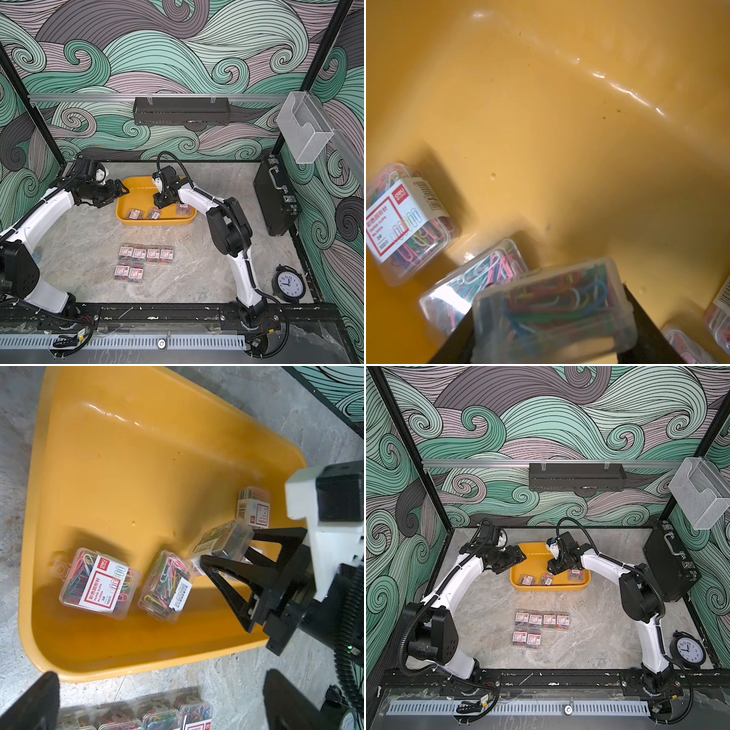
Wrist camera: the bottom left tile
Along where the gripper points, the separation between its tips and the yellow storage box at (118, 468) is 21.0cm.
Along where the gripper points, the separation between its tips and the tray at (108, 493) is 19.4cm.
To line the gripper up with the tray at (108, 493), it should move 5.7cm left and 1.2cm up.
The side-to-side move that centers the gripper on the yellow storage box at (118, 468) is 4.6cm left.
